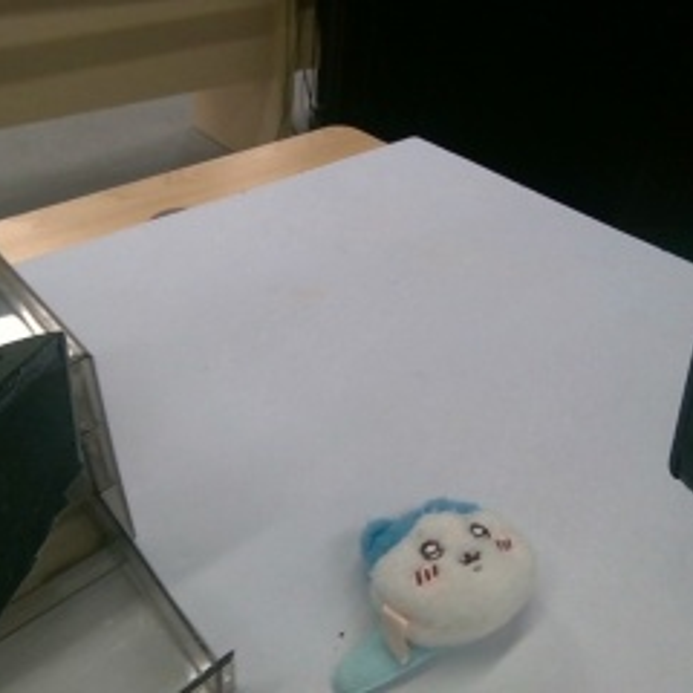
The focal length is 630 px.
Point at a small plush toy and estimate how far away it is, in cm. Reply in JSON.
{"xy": [446, 555], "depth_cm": 21.8}
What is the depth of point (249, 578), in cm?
24.2
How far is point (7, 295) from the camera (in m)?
0.216
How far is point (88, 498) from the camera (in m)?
0.228
